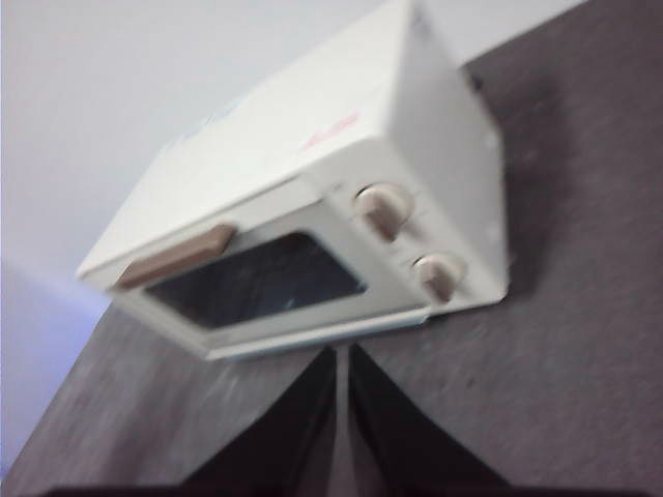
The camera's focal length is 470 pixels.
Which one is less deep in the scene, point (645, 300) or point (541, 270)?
point (645, 300)
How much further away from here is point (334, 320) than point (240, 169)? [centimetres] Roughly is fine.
8cm
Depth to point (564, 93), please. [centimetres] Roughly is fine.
51cm
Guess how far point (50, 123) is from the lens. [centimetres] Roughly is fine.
94cm
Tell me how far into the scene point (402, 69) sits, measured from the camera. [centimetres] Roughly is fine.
31cm
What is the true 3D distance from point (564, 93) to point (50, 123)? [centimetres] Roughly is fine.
93cm
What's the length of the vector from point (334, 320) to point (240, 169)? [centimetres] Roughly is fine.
17cm
